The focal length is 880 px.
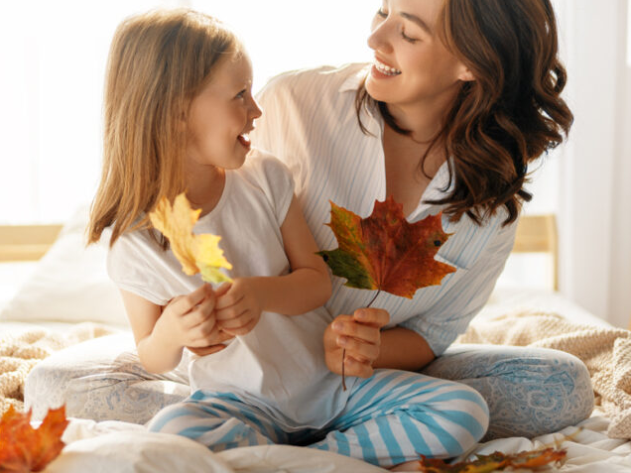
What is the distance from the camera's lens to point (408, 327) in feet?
4.98

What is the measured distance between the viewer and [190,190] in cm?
130

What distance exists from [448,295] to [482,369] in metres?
0.13

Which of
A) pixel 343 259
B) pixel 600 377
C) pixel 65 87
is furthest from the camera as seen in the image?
pixel 65 87

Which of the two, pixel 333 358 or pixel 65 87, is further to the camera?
pixel 65 87

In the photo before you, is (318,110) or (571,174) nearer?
(318,110)

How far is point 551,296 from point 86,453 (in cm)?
172

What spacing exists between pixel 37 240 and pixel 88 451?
67.7 inches

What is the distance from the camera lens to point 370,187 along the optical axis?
4.79ft

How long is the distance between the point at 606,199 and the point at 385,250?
193 cm

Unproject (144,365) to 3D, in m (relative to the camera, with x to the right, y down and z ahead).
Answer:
(-0.26, 0.19, 1.32)

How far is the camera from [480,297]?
1.52m

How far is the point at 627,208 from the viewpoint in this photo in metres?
2.88

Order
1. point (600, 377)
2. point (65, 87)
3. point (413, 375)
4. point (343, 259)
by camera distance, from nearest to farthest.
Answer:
point (343, 259), point (413, 375), point (600, 377), point (65, 87)

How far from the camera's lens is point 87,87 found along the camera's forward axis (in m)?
2.73

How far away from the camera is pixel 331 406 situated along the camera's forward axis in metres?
1.36

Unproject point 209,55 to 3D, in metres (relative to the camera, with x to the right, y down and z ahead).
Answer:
(-0.15, -0.25, 1.21)

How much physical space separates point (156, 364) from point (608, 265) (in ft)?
6.43

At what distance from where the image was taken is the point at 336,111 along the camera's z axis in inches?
60.5

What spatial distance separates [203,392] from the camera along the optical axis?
1.32 metres

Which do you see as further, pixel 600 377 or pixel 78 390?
pixel 600 377

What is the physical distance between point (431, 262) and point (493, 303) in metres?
1.37

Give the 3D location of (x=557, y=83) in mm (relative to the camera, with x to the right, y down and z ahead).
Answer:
(400, -253, 1476)
